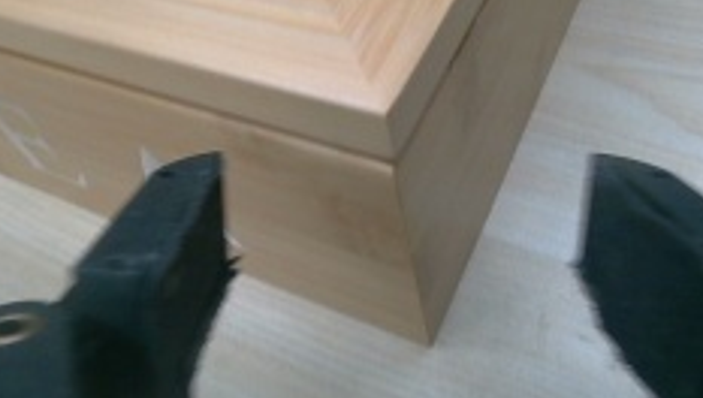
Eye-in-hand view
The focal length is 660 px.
Which is farther out, the surface at (568, 278) or the surface at (248, 82)?
surface at (568, 278)
Which is farther out, the surface at (233, 49) or the surface at (475, 215)?
surface at (475, 215)
For this image, is the surface at (203, 116) less than 7 centimetres away from the camera? (Y/N)
N
i need the depth for the surface at (70, 10)
Answer in centimeters. Just the number.
12.4
please estimate depth for the surface at (387, 13)
Answer in centimeters. Just the number.
10.8
Measure the straight-line distance from the surface at (70, 10) to the surface at (233, 49). Answer in centimeters. Just the number.
3.9
